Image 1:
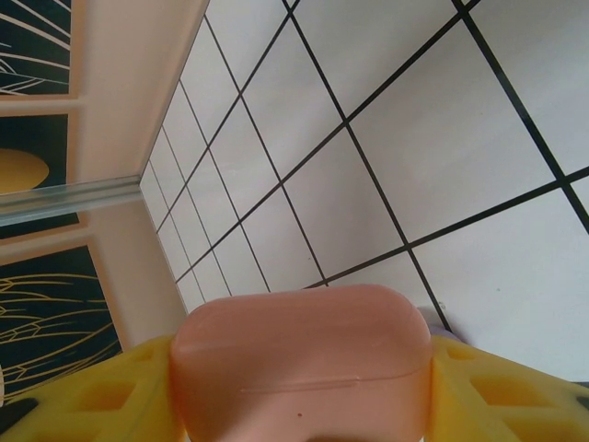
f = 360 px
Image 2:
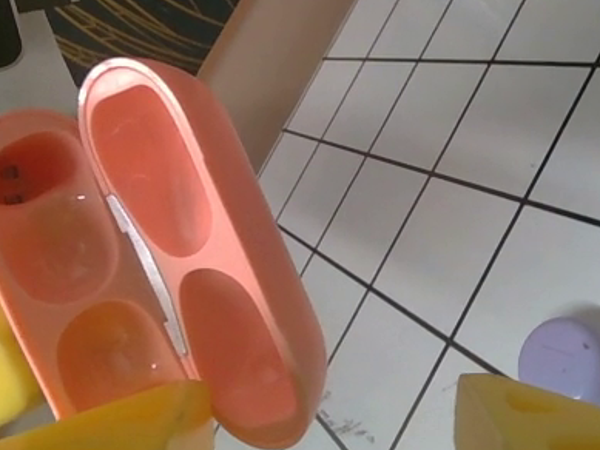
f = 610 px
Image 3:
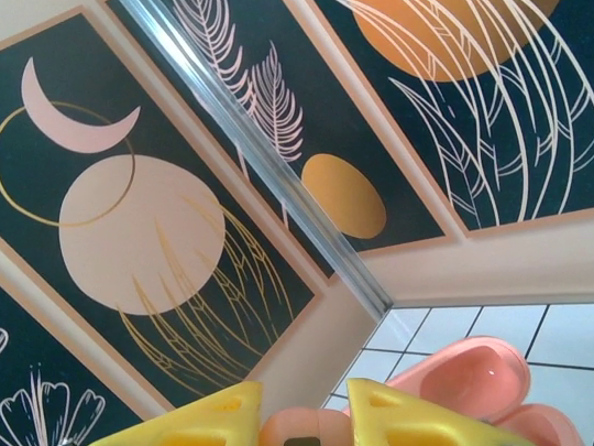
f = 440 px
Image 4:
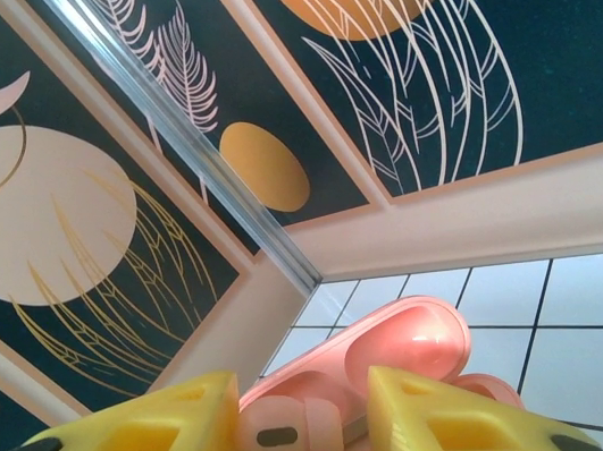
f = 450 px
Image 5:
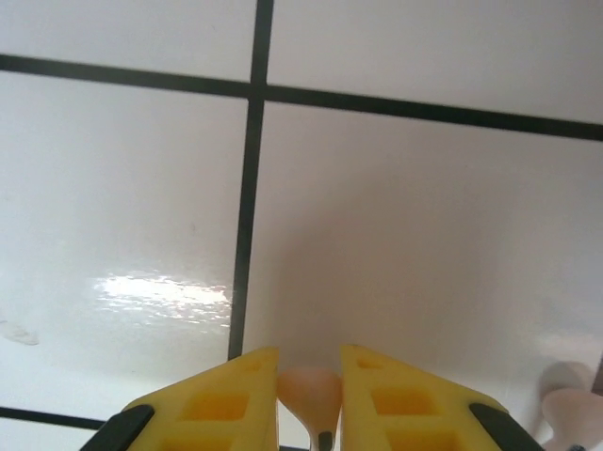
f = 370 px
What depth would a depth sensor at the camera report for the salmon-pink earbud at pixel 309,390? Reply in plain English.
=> Around 9.3 centimeters.
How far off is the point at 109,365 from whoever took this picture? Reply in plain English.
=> Roughly 10.7 centimeters.
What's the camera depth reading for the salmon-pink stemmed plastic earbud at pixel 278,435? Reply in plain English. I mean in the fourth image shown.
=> 8.6 centimeters.
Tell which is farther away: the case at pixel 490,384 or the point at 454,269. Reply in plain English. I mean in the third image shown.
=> The point at 454,269 sits farther back.
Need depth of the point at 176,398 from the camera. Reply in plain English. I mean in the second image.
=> 8.3 centimeters.
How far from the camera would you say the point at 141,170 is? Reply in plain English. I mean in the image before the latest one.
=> Close to 71.4 centimeters.
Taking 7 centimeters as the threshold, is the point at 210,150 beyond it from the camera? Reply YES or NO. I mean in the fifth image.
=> YES
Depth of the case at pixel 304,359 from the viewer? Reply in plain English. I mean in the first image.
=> Maybe 7.4 centimeters.
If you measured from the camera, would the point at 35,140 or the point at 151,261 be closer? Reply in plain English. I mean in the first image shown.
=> Should be the point at 35,140.
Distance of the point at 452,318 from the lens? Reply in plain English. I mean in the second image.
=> Its depth is about 39.0 centimeters.
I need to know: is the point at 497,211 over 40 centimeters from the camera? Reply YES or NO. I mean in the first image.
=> NO
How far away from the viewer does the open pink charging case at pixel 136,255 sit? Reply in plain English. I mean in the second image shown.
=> Roughly 9.8 centimeters from the viewpoint.
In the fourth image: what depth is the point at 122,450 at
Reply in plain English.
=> I'd say 6.9 centimeters.
